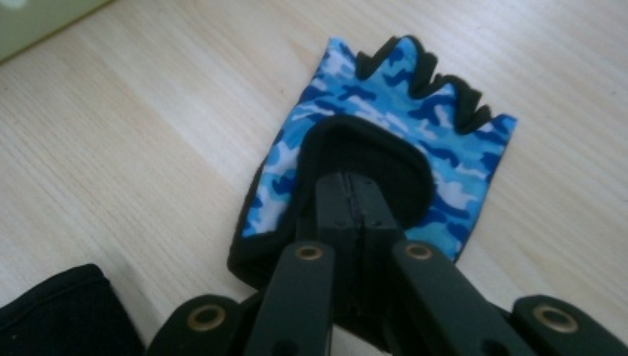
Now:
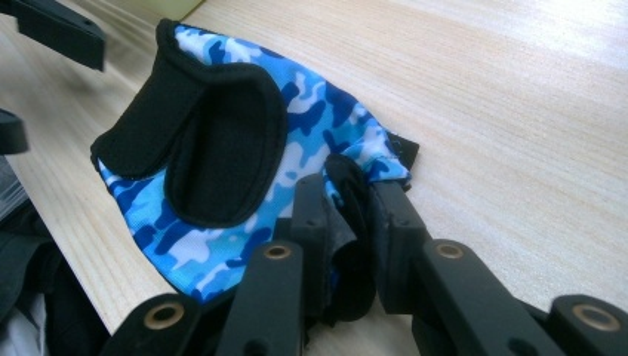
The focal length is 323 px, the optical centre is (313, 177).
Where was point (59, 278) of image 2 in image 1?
out of view
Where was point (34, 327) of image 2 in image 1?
out of view
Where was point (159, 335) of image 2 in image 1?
on the gripper
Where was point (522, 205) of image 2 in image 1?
out of view
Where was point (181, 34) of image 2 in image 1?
moved
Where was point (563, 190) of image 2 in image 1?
out of view
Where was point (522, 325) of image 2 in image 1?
on the gripper
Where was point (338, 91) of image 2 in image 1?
moved
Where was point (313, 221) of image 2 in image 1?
on the gripper
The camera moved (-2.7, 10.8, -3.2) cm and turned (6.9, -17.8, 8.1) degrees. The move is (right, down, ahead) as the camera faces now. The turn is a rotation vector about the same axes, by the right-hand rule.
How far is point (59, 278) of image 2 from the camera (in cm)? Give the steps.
In image 1: out of view, so can't triangulate
Depth ≈ 27.2 cm
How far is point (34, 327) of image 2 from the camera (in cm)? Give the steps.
In image 1: out of view, so can't triangulate
Depth ≈ 25.2 cm
